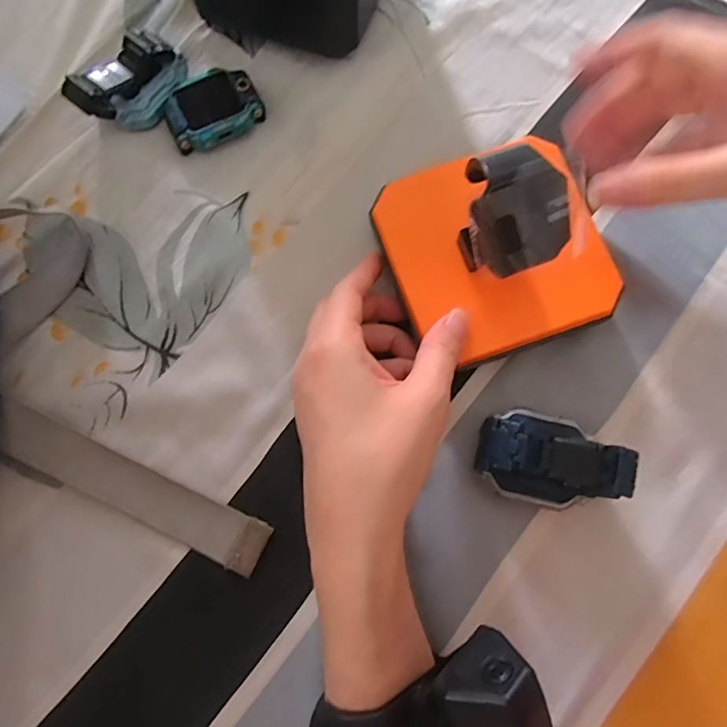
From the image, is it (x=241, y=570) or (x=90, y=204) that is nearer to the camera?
(x=241, y=570)

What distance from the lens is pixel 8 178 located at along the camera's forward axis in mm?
292

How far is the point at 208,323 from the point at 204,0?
18.6cm

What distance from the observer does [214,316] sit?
0.272 m

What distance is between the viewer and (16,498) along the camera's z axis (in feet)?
0.822

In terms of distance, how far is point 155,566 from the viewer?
0.246 m

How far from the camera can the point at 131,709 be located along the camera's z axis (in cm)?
33.2

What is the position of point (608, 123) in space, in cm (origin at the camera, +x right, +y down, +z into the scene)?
(12.0, -11.8, 25.1)

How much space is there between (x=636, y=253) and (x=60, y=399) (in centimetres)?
31.3

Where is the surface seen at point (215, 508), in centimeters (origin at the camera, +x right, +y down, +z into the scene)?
(-7.3, 7.1, 25.1)

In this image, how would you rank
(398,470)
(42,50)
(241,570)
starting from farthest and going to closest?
(42,50) > (241,570) > (398,470)

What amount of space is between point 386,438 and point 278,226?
148 mm

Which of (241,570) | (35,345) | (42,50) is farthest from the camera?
(42,50)

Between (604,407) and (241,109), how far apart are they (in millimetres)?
254

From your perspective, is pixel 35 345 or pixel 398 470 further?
pixel 35 345

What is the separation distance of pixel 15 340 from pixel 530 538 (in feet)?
0.921

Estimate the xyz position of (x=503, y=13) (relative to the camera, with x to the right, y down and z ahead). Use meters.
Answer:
(0.086, -0.215, 0.316)

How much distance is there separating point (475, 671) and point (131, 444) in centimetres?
18.8

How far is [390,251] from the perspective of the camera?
26.2 centimetres

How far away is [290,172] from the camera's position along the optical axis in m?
0.293

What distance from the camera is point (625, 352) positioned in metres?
0.268

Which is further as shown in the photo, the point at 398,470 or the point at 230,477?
the point at 230,477

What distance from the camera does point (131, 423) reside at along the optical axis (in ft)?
0.858
